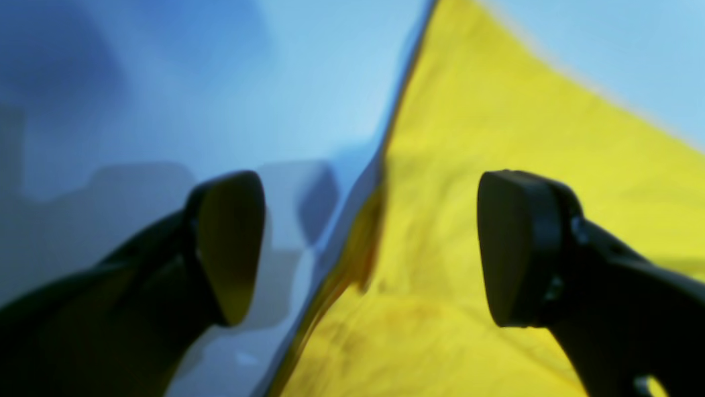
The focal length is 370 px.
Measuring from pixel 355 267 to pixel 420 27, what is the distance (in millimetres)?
121

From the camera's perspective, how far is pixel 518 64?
193mm

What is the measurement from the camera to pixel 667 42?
0.21 metres

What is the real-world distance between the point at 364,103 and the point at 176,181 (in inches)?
3.53

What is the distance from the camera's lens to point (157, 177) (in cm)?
16.0

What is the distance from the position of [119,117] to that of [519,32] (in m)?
0.19

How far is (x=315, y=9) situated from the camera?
0.533ft

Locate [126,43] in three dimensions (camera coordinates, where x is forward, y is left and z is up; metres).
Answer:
(0.152, 0.088, 0.060)

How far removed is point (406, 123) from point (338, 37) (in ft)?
0.17

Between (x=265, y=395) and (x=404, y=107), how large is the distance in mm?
160

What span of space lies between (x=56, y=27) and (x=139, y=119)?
0.138ft

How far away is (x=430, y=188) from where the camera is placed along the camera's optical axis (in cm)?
18.8

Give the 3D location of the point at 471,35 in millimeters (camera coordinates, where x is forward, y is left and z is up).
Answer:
(184, -60, 82)

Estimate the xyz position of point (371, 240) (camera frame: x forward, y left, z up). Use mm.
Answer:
(185, -10, -22)

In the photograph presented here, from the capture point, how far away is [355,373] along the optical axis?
193mm

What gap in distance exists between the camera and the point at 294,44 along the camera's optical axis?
163 mm

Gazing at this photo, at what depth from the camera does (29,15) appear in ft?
0.47

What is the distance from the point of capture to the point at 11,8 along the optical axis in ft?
0.47
